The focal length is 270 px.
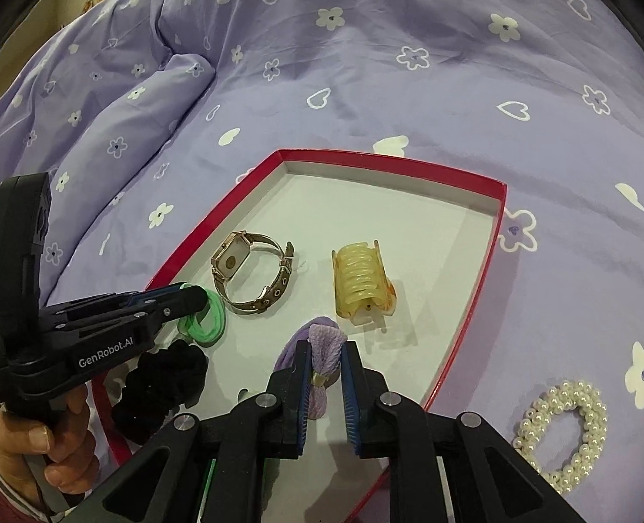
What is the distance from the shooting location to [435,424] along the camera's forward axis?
6.7 centimetres

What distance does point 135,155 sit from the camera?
0.42 meters

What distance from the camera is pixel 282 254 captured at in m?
0.19

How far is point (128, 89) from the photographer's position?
1.595ft

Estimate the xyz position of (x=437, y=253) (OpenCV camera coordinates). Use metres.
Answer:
(0.073, -0.006, 0.158)

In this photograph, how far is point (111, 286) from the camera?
25.7cm

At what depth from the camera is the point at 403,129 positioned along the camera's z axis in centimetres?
24.2

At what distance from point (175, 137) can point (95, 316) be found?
1.646 ft

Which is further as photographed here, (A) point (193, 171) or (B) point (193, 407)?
(A) point (193, 171)

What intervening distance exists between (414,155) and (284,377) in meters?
0.22

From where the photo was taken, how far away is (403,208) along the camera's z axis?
188 mm

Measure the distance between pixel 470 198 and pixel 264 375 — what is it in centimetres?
17.9

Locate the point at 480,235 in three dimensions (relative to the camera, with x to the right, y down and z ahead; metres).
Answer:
(0.104, -0.019, 0.154)

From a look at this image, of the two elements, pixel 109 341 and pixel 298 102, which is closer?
pixel 109 341

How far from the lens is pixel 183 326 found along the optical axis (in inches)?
6.78

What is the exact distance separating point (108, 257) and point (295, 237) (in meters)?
0.30

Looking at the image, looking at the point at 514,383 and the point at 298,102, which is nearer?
the point at 514,383

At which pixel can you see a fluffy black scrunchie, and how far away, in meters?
(163, 393), 0.137 meters
